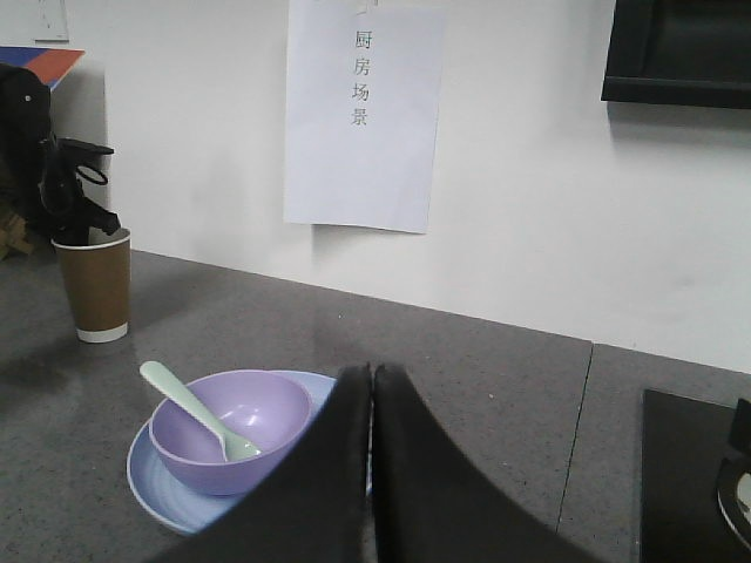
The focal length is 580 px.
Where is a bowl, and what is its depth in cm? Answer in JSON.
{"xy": [266, 407], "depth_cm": 58.3}
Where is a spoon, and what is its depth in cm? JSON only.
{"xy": [238, 448], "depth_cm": 51.3}
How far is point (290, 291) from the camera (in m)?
0.909
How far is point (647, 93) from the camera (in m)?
0.607
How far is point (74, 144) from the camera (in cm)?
62.6
